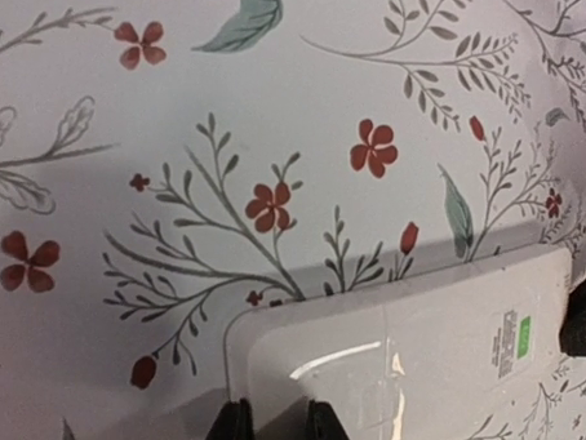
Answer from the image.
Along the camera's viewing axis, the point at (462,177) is fourteen centimetres out.
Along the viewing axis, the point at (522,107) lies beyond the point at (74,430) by seven centimetres.
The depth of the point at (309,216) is eleven centimetres.
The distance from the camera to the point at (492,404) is thirteen centimetres.
